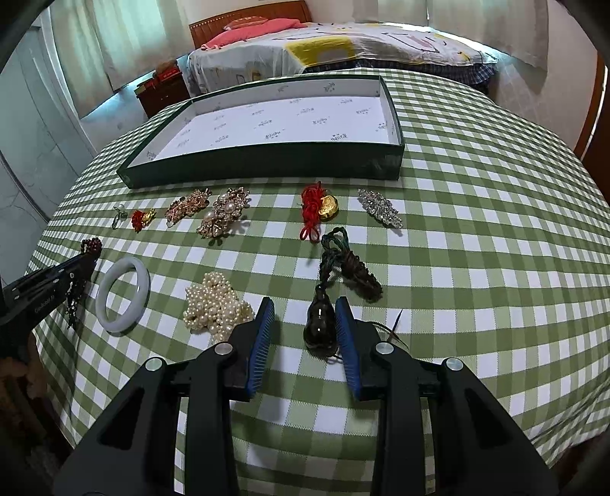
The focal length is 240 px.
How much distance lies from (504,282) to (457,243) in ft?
0.152

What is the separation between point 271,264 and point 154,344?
4.03 inches

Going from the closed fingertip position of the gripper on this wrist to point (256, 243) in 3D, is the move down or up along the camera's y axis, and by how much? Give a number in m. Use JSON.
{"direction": "up", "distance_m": 0.038}

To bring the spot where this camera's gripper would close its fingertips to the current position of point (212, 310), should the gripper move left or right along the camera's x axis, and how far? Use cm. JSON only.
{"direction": "left", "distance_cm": 5.4}

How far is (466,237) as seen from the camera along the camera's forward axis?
141 mm

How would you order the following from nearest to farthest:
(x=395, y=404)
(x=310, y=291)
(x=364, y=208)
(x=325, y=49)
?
(x=395, y=404), (x=310, y=291), (x=364, y=208), (x=325, y=49)

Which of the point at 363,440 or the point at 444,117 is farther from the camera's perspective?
the point at 444,117

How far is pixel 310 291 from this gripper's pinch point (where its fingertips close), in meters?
0.013

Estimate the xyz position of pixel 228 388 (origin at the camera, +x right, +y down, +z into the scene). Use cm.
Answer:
(-2.4, 4.4, 6.0)

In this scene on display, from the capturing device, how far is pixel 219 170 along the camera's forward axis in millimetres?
205

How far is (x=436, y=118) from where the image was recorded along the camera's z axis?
0.803 feet

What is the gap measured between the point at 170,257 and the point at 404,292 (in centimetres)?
17.3

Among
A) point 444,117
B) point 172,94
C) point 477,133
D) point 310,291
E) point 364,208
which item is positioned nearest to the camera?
point 310,291

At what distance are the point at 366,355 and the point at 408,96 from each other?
0.374 meters

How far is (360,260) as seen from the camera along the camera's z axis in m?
0.145

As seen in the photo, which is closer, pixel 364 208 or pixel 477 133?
pixel 364 208

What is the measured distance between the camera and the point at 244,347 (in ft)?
0.253

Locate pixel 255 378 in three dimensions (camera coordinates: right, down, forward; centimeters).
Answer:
(-1.7, 4.4, 6.8)

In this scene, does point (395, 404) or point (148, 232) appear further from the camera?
point (148, 232)

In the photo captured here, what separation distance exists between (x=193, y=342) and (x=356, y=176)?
173 millimetres

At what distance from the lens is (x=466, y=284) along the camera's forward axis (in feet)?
0.402

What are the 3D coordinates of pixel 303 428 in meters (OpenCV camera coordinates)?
(-0.001, 0.091, 0.092)

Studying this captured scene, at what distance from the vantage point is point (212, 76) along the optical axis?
1.089 m

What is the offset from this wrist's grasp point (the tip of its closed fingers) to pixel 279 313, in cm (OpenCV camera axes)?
(-1.6, 0.2, 0.3)

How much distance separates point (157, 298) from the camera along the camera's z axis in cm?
14.8

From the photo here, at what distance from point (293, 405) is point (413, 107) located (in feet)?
1.186

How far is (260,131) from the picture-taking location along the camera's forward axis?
0.852ft
